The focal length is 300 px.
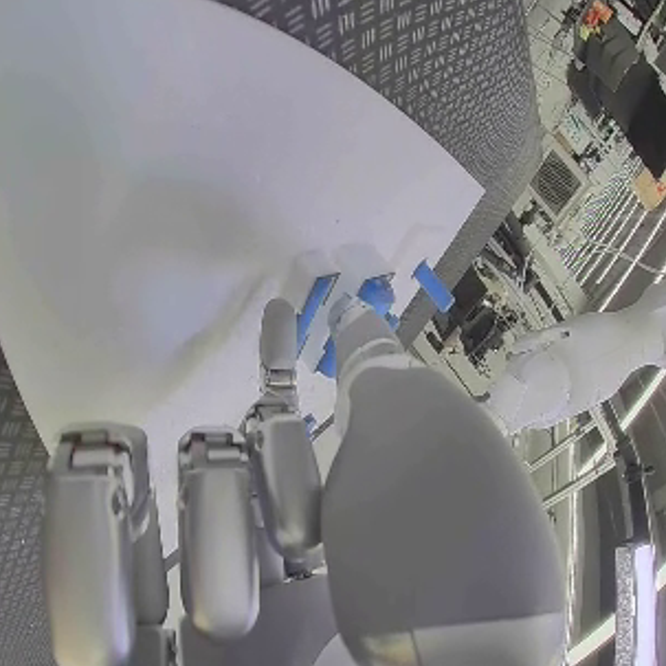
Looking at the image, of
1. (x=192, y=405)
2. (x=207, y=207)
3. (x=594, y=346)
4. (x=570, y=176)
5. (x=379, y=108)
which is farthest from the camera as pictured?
(x=570, y=176)

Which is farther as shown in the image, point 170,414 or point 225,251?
point 170,414

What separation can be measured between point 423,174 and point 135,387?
17.6 centimetres

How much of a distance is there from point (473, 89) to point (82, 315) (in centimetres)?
20.2

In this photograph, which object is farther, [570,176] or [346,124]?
[570,176]

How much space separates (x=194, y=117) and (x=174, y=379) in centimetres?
8.5

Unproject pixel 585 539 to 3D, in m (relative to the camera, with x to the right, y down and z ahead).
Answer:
(2.361, 1.394, 1.829)

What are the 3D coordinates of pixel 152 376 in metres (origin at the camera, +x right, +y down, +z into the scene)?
(-0.071, 0.012, 0.103)

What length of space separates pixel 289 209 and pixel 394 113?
0.06 meters

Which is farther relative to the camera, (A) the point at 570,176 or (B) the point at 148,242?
(A) the point at 570,176

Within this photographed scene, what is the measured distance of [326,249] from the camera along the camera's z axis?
144 mm

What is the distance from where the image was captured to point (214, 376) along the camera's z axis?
13.9 centimetres

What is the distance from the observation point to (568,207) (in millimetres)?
1965

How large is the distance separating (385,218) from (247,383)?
0.373 ft

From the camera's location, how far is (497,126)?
0.21 metres

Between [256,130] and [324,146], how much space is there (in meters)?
0.03

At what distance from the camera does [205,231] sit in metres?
0.09

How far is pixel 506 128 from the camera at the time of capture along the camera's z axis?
225 millimetres

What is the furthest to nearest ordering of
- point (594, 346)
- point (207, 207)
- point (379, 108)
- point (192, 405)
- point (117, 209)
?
point (594, 346), point (192, 405), point (379, 108), point (207, 207), point (117, 209)

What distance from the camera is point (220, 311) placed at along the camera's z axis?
0.371 ft

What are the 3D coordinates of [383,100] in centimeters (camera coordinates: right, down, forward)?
(2.0, -7.5, 10.7)

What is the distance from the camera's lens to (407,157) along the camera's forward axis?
5.72 inches

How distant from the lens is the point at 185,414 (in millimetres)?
138
